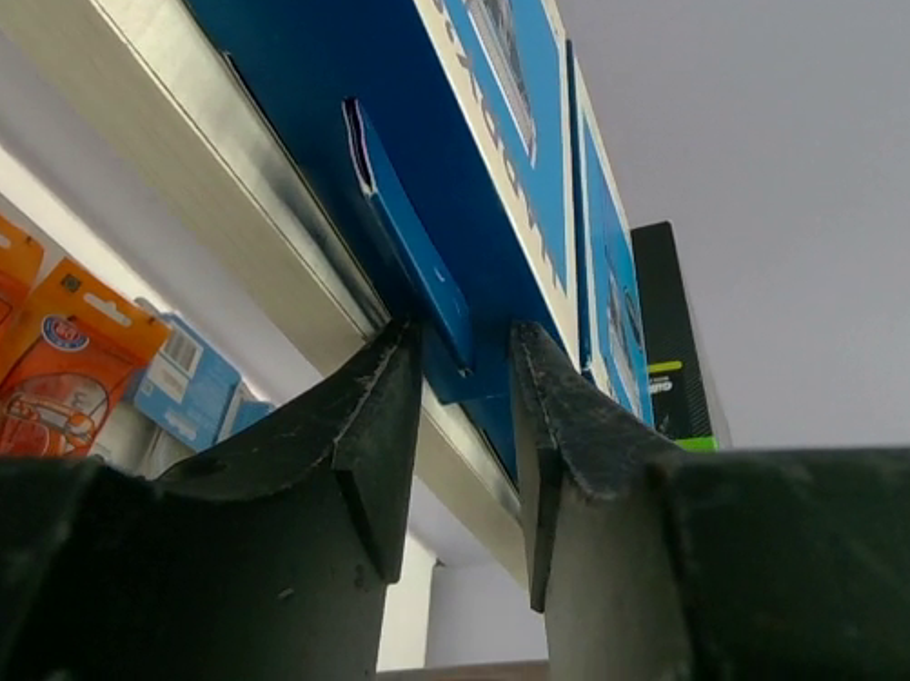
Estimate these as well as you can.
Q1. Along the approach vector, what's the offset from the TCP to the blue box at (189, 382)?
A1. Roughly 14.1 cm ahead of the tips.

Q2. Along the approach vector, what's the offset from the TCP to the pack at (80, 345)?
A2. Roughly 11.9 cm ahead of the tips.

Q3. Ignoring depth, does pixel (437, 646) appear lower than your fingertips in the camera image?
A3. Yes.

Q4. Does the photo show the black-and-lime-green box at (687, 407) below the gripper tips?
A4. Yes.

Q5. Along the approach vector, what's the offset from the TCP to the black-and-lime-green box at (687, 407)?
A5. Roughly 4.7 cm ahead of the tips.

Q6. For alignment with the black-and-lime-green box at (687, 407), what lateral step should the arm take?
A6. Close to 8.3 cm to the right.

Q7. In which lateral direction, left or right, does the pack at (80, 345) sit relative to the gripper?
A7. Hmm, left.

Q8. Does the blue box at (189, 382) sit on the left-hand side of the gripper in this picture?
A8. Yes

